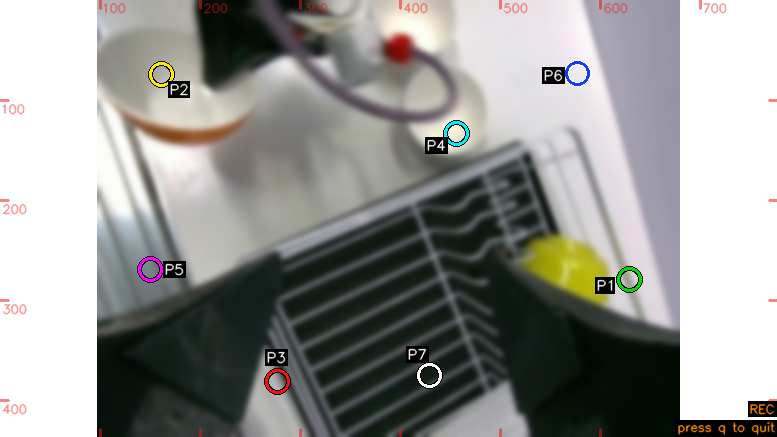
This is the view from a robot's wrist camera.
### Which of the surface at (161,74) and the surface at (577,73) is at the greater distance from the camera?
surface at (577,73)

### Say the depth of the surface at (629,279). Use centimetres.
61.0

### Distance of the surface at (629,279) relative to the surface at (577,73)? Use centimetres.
36.2

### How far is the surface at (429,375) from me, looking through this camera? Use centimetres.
44.7

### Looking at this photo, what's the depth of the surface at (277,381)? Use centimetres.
41.1

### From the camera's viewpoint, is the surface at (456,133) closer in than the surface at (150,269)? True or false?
false

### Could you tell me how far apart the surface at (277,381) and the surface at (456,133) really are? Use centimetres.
38.2

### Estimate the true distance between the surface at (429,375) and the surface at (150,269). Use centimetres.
35.7

